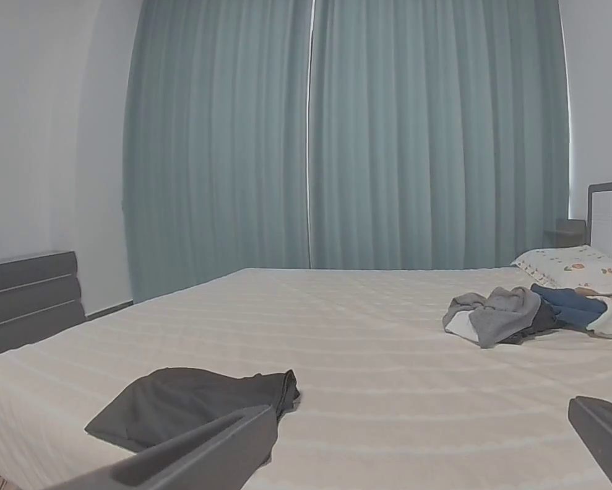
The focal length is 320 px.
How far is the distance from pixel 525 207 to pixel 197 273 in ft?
7.713

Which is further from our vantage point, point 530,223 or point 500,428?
point 530,223

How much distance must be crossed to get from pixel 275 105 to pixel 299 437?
2088 millimetres

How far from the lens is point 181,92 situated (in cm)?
237.7

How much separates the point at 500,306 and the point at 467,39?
6.132 feet

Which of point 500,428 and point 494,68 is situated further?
point 494,68

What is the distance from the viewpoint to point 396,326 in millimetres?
803

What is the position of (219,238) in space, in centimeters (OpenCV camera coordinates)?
(-62.3, -4.3, 237.3)

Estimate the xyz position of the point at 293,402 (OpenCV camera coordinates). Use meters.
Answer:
(-0.032, 0.263, 0.525)

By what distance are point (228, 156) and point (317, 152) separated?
64.7cm

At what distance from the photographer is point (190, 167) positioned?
2389 millimetres

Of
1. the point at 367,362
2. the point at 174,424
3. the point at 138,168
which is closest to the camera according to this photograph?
the point at 174,424

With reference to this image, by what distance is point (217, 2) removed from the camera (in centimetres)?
223.3

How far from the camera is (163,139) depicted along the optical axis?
2.457 meters

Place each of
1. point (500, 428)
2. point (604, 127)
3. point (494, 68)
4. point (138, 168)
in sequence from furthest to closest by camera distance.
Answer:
point (138, 168), point (494, 68), point (604, 127), point (500, 428)

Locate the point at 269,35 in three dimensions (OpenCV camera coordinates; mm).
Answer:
(-339, -1459, 2102)

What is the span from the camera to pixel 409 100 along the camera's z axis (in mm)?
1830

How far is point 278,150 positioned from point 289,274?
89.0 cm

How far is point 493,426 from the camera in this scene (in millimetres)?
365

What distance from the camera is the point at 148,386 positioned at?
1.860 ft

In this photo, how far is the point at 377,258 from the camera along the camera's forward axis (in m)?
2.005

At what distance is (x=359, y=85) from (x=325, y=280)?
127.8cm

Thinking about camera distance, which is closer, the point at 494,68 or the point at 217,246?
the point at 494,68
